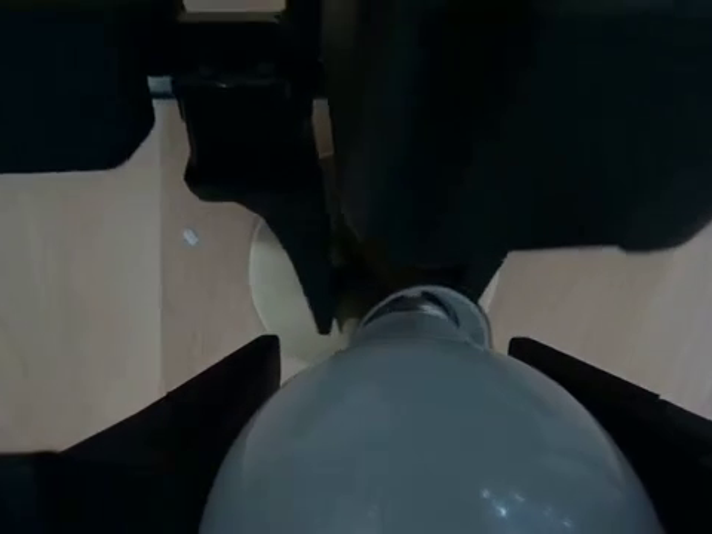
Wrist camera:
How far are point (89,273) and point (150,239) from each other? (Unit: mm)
28 millimeters.
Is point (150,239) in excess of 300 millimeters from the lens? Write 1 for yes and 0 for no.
0
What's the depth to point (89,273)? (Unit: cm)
18.1 centimeters.
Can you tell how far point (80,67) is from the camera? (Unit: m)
0.072 meters.
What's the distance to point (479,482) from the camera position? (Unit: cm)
5.4 centimeters.
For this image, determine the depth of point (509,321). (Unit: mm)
193 millimeters.
